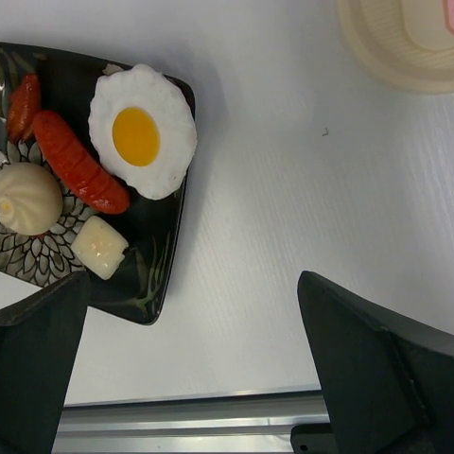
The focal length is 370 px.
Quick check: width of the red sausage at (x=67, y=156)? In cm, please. 2.7 centimeters.
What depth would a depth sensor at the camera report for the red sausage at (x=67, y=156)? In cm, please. 26.5 centimeters.
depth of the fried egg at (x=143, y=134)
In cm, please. 24.5 centimeters.
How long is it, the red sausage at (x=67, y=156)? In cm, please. 9.1 centimeters.
